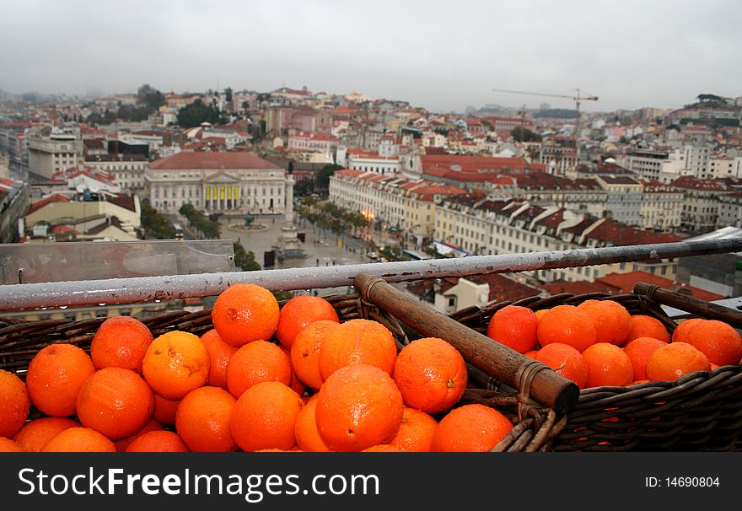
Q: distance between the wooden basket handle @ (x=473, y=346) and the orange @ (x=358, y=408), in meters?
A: 0.121 m.
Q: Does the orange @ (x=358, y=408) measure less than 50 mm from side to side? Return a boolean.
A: False
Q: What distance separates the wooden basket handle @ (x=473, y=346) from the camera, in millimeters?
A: 996 mm.
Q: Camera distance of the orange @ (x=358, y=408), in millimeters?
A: 984 mm.
